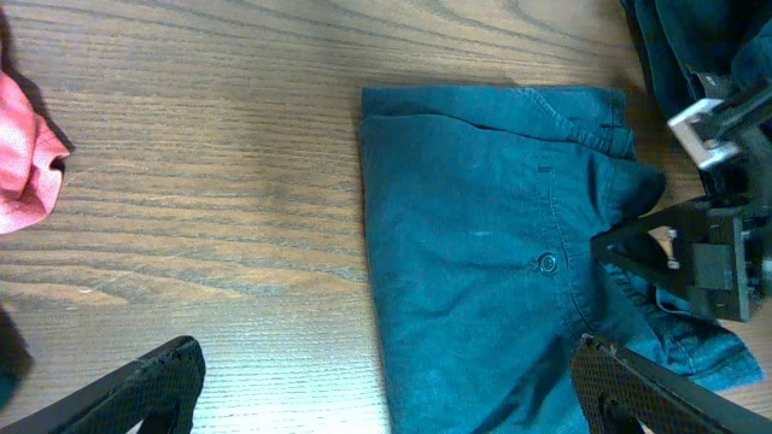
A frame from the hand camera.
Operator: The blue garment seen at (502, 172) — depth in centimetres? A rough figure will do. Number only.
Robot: 31
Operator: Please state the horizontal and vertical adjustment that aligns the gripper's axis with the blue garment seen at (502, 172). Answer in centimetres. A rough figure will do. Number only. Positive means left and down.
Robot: [-9, 3]
